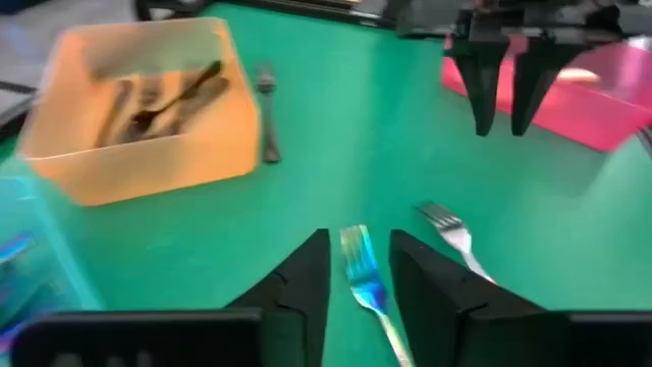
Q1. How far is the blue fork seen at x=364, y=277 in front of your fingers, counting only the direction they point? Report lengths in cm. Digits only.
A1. 12.8

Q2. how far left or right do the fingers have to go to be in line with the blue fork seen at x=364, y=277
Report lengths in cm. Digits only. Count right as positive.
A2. +1.8

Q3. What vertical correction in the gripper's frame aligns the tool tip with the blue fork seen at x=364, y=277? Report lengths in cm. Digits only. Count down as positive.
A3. +10.4

